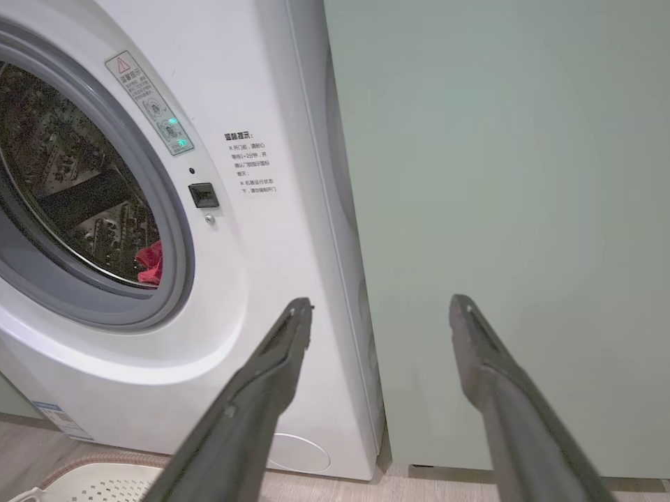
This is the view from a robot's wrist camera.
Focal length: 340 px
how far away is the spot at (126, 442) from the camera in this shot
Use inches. 24.9 inches from the camera.
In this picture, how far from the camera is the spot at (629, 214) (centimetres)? 22.2 centimetres from the camera.
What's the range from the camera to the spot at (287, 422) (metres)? 0.461 metres or so.
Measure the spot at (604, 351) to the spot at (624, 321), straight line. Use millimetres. roughly 40 millimetres
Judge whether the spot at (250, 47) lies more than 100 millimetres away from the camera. Yes
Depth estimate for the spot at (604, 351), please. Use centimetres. It's about 28.8 centimetres away.
